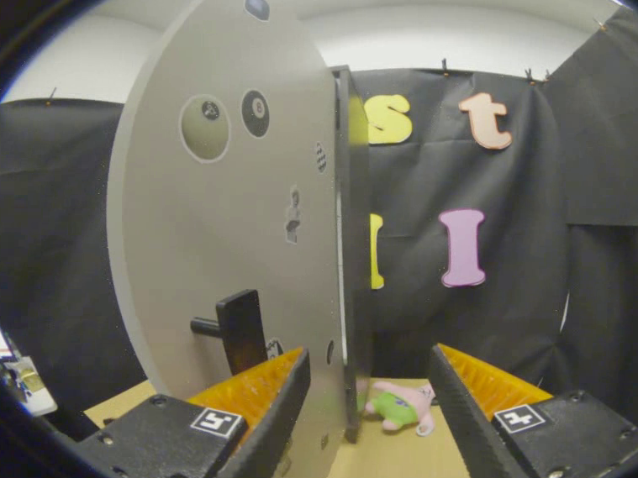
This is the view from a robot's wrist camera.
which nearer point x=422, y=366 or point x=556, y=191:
Point x=556, y=191
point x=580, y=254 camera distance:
593 mm
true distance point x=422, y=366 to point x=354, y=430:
475 mm
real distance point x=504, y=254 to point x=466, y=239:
155 mm
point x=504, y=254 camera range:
766 mm
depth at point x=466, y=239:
815 mm
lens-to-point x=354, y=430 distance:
519 mm
